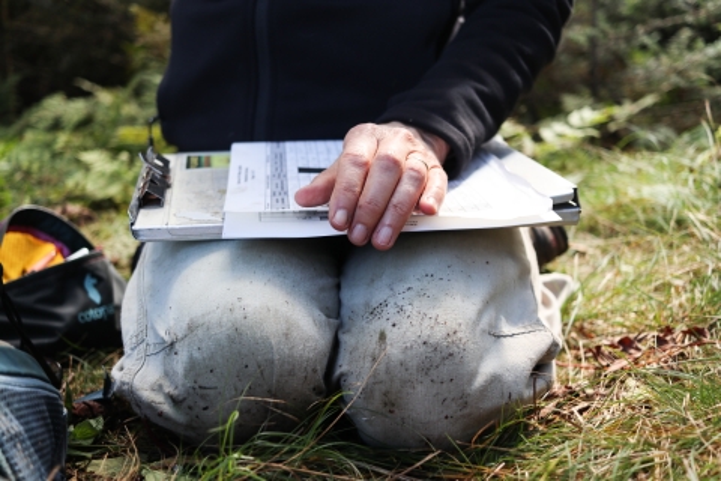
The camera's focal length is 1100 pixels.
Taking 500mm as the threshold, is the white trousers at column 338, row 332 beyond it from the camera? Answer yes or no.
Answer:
Yes.
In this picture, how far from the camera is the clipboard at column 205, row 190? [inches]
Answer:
It's 34.1in away.
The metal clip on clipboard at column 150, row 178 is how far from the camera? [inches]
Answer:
Roughly 33.1in.
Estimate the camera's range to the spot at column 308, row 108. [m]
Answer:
Maybe 0.961m.
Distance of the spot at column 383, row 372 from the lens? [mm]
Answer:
About 770mm.
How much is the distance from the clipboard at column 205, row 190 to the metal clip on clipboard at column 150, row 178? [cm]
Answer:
Best guess: 4.6cm.
